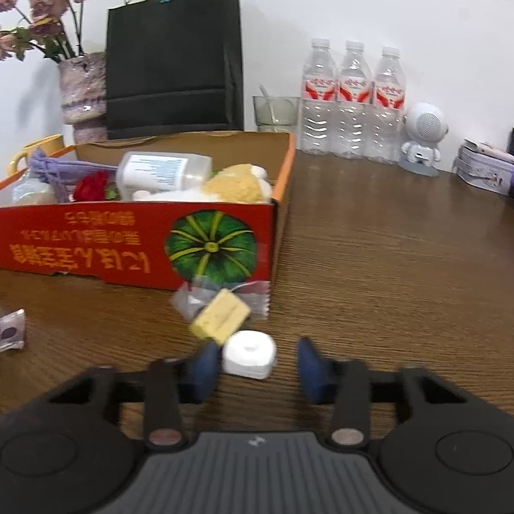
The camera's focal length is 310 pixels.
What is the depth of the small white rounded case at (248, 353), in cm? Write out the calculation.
Real size ≈ 2.7 cm
Endpoints: (244, 377), (253, 330)
Size in pixels = √((253 - 244)² + (377 - 330)²) = 48 px
Depth = focal length · real size / size in pixels = 310 · 2.7 / 48 = 17.4 cm
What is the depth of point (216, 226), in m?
0.18
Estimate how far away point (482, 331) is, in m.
0.18
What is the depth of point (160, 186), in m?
0.25
